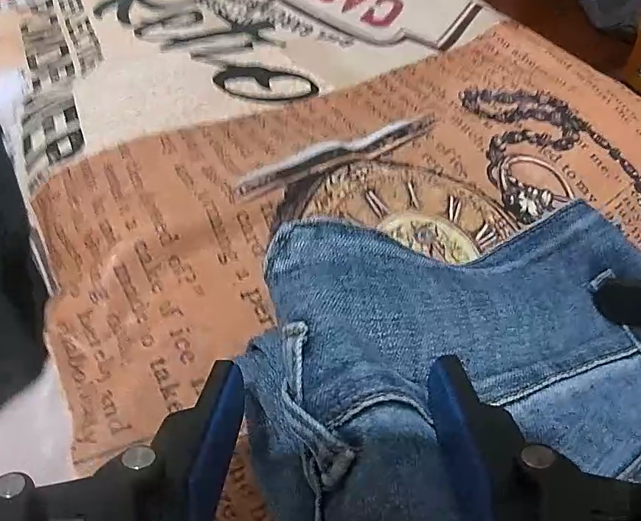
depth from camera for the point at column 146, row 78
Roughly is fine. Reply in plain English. The point at column 146, row 78 lies at roughly 26 centimeters from the camera.
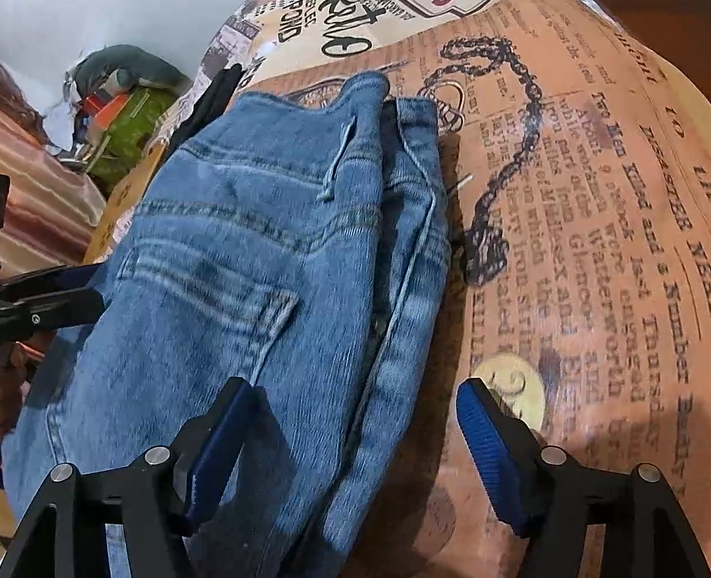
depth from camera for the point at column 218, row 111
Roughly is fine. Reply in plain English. The point at column 218, row 111 lies at roughly 36 centimeters from the camera.
